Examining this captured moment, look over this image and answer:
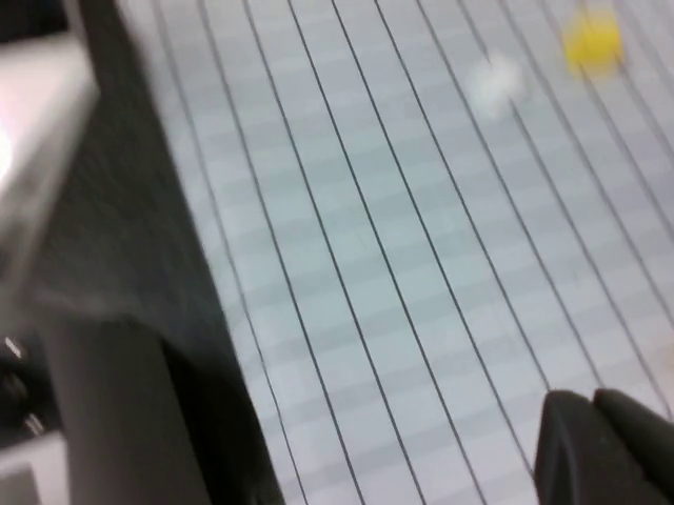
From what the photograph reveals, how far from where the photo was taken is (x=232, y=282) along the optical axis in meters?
0.51

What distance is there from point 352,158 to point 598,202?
0.712 ft

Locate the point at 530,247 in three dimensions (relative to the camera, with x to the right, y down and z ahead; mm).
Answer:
(169, -10, 533)

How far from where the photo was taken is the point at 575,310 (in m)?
0.52

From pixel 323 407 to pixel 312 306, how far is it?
0.257 feet

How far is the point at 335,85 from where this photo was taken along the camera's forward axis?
575mm

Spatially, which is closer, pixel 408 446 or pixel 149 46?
pixel 408 446

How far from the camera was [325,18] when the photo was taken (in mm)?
600

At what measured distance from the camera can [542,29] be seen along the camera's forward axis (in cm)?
61.4

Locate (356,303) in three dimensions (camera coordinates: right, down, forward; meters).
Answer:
(0.022, 0.035, 0.502)

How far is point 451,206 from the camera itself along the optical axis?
1.775ft

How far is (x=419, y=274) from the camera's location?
0.52 metres

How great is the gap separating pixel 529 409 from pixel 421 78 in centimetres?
30.5

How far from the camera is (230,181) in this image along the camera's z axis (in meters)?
0.53

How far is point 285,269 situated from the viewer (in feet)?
1.66

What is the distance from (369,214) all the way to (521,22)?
0.26 metres

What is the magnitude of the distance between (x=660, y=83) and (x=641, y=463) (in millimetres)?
609

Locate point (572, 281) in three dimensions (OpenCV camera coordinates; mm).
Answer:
(200, 18, 525)

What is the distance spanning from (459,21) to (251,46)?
0.20 meters

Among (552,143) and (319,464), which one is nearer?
(319,464)

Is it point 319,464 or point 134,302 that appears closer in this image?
point 319,464
